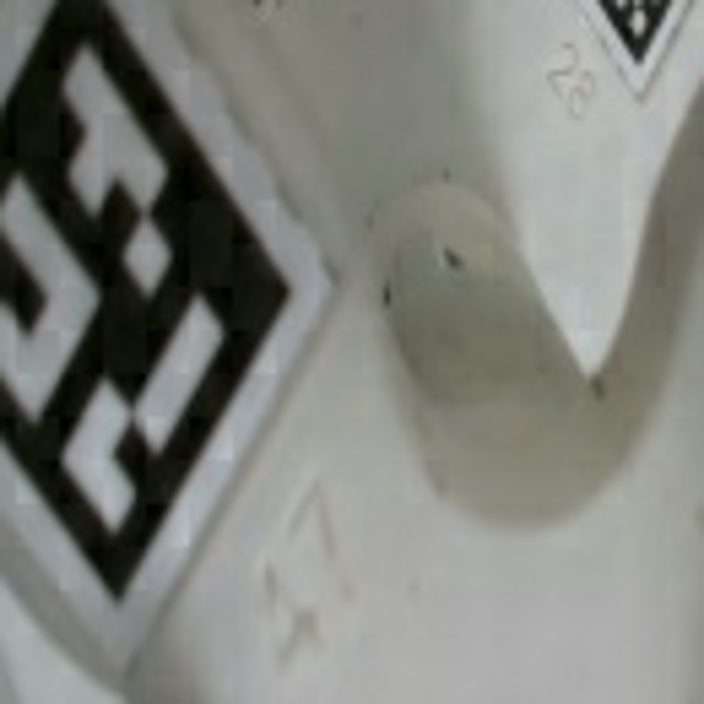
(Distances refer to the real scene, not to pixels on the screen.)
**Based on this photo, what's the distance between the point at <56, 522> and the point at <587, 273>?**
5.2 in.

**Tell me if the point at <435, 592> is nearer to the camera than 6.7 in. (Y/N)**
Y.

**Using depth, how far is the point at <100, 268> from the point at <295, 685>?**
1.0 in.

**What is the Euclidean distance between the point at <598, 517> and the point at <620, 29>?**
4.7 in.

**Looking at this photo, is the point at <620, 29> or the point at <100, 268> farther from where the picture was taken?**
The point at <620, 29>.

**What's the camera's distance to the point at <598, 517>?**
2.7 in.

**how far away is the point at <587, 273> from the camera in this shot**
7.0 in.

